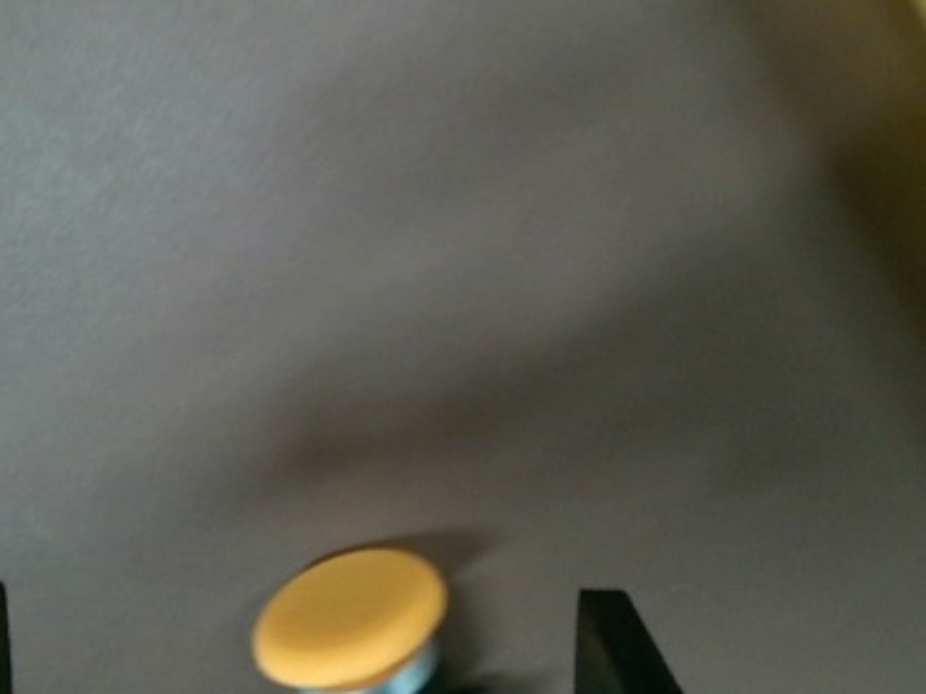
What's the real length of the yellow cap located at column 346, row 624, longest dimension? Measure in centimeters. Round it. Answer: 4 cm
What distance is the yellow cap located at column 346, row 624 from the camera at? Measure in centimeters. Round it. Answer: 19 cm
